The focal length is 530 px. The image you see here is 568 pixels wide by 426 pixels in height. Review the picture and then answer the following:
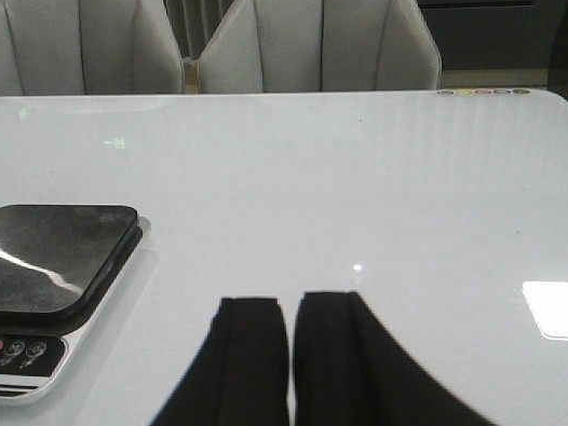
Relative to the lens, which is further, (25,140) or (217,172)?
(25,140)

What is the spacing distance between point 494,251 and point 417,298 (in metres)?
0.10

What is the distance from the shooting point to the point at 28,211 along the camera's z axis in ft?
1.51

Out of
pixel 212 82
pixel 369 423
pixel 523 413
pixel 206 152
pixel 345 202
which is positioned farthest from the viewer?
pixel 212 82

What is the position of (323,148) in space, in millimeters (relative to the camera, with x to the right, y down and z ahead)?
(49, -81, 660)

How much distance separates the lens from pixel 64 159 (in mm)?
665

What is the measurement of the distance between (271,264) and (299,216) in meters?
0.08

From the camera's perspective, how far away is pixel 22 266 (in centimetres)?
39.0

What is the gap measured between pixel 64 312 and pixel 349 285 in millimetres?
207

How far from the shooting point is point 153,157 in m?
0.66

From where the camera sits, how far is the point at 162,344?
0.37 m

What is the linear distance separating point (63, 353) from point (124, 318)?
6.5 centimetres

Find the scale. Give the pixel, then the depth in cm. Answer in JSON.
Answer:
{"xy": [32, 264], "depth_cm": 39.2}

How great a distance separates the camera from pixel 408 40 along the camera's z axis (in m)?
0.99

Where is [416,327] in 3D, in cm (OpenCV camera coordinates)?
(9.2, 7.9, 37.7)

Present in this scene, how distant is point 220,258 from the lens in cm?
45.7

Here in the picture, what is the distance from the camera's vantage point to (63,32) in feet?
3.76

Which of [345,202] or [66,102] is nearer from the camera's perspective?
[345,202]
